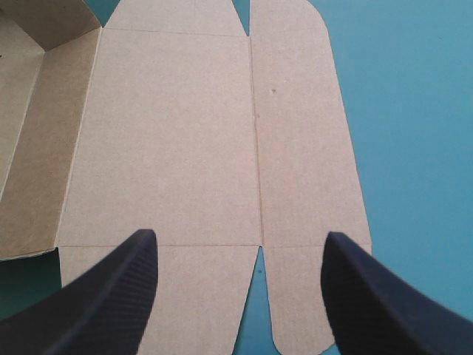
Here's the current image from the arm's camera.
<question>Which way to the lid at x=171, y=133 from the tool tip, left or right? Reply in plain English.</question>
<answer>Pretty sure it's left.</answer>
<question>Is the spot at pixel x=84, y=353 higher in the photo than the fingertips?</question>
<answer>No.</answer>
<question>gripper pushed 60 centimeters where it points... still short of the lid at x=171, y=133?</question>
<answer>no</answer>
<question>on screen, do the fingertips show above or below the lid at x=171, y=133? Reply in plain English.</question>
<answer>The fingertips appear below the lid at x=171, y=133 in the 2D image.</answer>
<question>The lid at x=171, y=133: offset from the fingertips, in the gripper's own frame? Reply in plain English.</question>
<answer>Move the gripper 7.3 centimeters to the left, 4.1 centimeters down and 28.3 centimeters forward.</answer>
